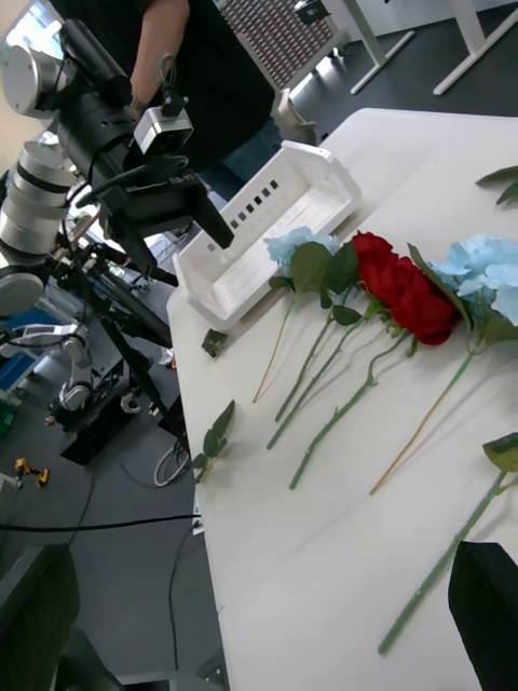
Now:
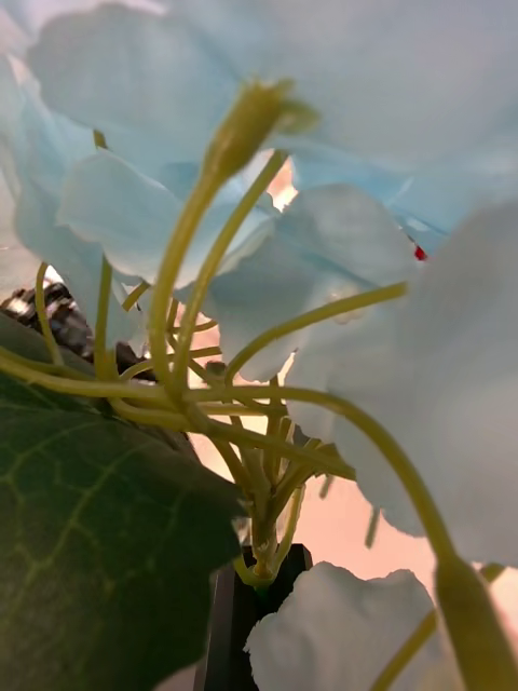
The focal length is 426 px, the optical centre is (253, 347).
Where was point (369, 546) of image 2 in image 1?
[291, 489]
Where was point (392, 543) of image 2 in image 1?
[308, 488]
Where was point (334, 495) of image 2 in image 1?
[276, 447]
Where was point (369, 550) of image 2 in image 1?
[291, 491]
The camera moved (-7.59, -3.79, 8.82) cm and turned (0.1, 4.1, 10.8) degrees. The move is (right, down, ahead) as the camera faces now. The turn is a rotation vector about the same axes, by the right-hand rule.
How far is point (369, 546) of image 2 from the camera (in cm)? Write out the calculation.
Same point in image 1: (291, 489)
Lens distortion: small
Without the rotation = (291, 489) rotated by (-0.1, -4.1, -10.8) degrees = (286, 482)
Disparity in x = 286 - 369 = -83 px
Pixels from centre = 286 - 253 = 33 px
Depth = (focal length * move right - pixels from centre * move ahead) / disparity = (426 * (-7.59) - 33 * 8.82) / (-83) = (-3233.34 - 291.06) / (-83) = -3524.4 / (-83) = 42.5 cm
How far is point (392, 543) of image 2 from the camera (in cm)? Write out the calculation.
Same point in image 1: (308, 488)
Lens distortion: small
Without the rotation = (308, 488) rotated by (-0.1, -4.1, -10.8) degrees = (303, 478)
Disparity in x = 303 - 392 = -89 px
Pixels from centre = 303 - 253 = 50 px
Depth = (focal length * move right - pixels from centre * move ahead) / disparity = (426 * (-7.59) - 50 * 8.82) / (-89) = (-3233.34 - 441) / (-89) = -3674.34 / (-89) = 41.3 cm
